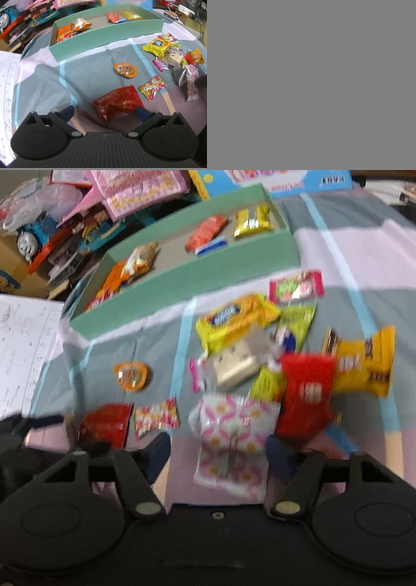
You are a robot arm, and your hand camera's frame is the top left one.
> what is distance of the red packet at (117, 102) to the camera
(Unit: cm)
~15.9 cm
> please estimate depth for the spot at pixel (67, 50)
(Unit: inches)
~9.1 in
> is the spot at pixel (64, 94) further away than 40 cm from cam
Nope
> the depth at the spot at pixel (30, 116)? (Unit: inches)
~2.9 in
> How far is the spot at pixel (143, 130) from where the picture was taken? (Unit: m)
~0.064 m
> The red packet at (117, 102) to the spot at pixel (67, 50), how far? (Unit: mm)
~185 mm
